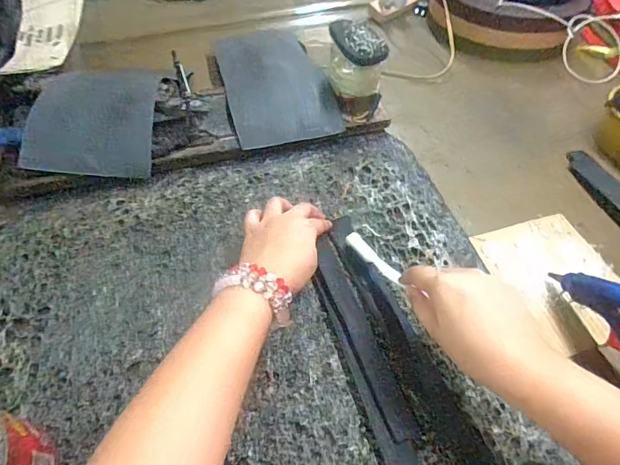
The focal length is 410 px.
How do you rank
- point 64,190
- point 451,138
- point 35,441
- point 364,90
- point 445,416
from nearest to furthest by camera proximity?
point 35,441
point 445,416
point 64,190
point 364,90
point 451,138

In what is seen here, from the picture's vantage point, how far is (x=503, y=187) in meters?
0.545

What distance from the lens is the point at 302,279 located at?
374 mm

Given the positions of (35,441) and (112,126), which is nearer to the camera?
(35,441)

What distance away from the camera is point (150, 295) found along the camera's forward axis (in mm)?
421

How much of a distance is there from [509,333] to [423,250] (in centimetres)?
17.9

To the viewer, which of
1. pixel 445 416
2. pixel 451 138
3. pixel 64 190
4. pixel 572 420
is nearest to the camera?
pixel 572 420

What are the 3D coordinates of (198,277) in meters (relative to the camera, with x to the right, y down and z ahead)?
(-0.118, 0.048, 0.433)

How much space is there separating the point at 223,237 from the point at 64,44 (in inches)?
16.47

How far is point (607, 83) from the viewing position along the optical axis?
69.1 cm

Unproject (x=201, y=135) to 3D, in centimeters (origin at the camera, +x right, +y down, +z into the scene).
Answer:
(-14.1, -12.6, 53.0)

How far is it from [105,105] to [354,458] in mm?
480

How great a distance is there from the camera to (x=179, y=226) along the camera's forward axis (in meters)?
0.472

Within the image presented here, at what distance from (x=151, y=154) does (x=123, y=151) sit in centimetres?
3.4

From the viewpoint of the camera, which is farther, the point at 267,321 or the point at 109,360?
the point at 109,360

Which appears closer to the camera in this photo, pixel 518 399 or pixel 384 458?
pixel 518 399

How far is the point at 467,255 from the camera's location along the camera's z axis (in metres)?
0.449

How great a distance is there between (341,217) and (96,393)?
0.996ft

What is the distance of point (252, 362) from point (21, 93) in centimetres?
47.9

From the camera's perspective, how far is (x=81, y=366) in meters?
0.375

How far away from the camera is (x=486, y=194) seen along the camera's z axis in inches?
20.95

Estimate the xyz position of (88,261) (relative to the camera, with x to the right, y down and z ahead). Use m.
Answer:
(-0.240, 0.031, 0.443)

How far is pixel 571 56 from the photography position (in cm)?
73.7
